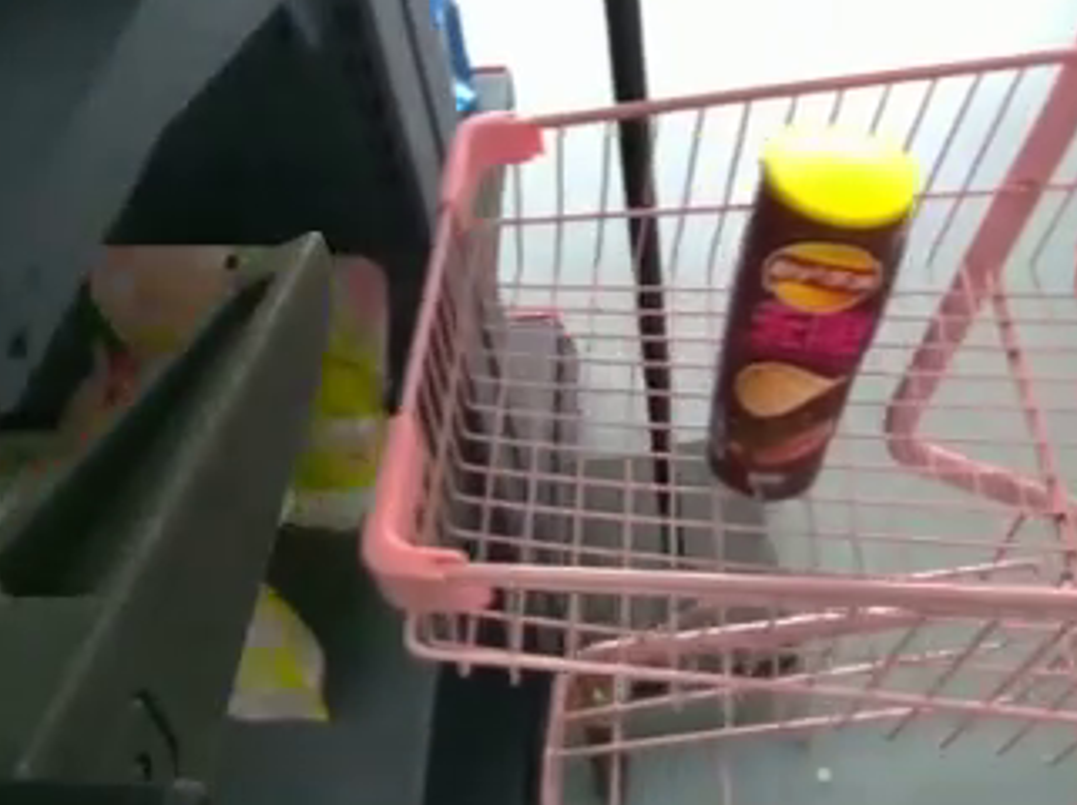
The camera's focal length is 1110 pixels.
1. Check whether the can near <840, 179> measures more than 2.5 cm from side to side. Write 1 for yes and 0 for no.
1
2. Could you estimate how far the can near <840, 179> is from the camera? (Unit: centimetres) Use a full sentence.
The can near <840, 179> sits 42.9 cm from the camera.
